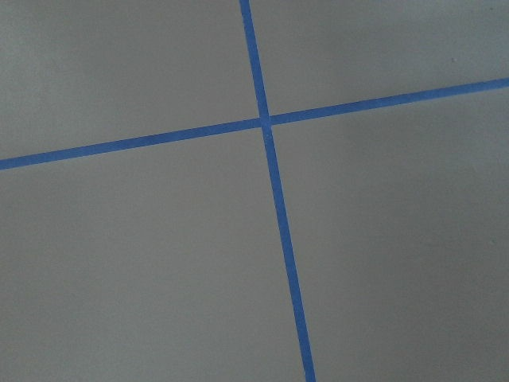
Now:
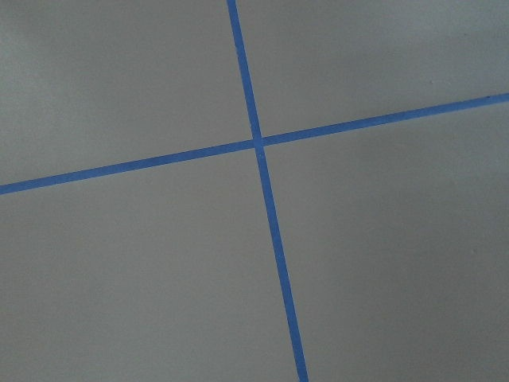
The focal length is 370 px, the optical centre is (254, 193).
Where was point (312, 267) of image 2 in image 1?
[321, 257]
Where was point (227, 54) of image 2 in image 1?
[233, 23]
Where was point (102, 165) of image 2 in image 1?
[95, 143]
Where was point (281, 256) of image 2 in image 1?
[288, 244]
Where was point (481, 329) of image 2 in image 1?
[497, 324]
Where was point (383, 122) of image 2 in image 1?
[401, 101]
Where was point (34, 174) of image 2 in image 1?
[20, 151]
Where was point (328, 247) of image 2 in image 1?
[338, 235]
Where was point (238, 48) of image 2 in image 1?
[245, 17]
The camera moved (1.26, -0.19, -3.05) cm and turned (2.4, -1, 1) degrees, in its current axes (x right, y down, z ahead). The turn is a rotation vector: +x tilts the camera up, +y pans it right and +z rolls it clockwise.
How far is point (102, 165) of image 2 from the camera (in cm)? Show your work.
Same point in image 1: (95, 143)
Lens distortion: small
Corrected for the turn = (95, 143) rotated by (-2.4, 1, -1) degrees = (103, 162)
Parallax in y = 162 - 165 = -3 px, too small to triangulate
Depth by eye: about 41.3 cm
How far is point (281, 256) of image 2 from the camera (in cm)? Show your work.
Same point in image 1: (288, 244)
Lens distortion: small
Corrected for the turn = (288, 244) rotated by (-2.4, 1, -1) degrees = (296, 259)
Parallax in x = 296 - 281 = 15 px
Pixels from centre = 296 - 254 = 42 px
Depth = (focal length * move right - pixels from centre * move ahead) / parallax = (370 * 1.26 - 42 * (-3.05)) / 15 = (466.2 - (-128.1)) / 15 = 594.3 / 15 = 39.6 cm
